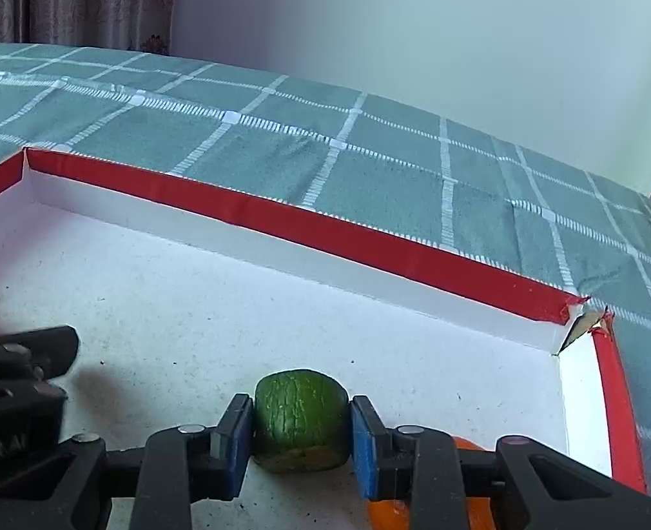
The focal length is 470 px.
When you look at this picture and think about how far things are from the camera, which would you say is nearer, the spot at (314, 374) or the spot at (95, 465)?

spot at (95, 465)

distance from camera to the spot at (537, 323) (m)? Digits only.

0.223

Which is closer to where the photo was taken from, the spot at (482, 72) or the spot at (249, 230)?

spot at (249, 230)

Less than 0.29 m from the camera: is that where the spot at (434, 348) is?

Yes.

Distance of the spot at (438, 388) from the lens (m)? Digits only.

0.200

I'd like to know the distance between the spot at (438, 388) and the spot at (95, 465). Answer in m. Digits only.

0.155

